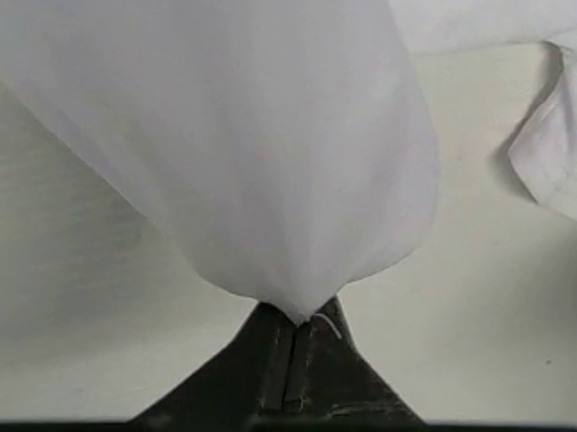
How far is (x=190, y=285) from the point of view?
25.7 cm

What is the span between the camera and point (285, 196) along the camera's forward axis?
15.2 cm

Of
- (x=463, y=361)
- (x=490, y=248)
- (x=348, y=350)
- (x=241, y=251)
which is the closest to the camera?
(x=348, y=350)

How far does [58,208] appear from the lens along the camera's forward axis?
0.23 metres

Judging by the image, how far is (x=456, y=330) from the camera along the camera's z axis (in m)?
0.32

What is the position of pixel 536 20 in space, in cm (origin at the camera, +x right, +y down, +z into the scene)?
(8.8, -6.9, 24.4)

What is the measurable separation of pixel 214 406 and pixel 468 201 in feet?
0.69

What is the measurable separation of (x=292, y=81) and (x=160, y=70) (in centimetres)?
3.5

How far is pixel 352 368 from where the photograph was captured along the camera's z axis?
3.86 inches

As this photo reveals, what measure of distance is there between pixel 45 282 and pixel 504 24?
0.18m

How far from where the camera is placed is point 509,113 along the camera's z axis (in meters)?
0.26

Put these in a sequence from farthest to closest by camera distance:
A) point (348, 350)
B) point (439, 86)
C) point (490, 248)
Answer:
1. point (490, 248)
2. point (439, 86)
3. point (348, 350)

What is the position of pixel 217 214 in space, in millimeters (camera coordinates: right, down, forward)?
(-15, 0, 152)

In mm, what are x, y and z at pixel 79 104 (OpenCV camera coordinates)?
(-55, -29, 189)

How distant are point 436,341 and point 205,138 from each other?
0.628ft

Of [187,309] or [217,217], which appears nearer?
[217,217]

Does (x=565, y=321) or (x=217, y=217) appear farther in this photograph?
(x=565, y=321)

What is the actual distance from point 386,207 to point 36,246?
0.12 m

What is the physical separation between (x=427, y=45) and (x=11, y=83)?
13.0cm

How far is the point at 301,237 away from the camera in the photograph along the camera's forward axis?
0.15 m

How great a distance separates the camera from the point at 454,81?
247mm

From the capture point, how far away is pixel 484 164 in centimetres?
27.0

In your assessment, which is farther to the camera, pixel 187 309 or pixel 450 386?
pixel 450 386
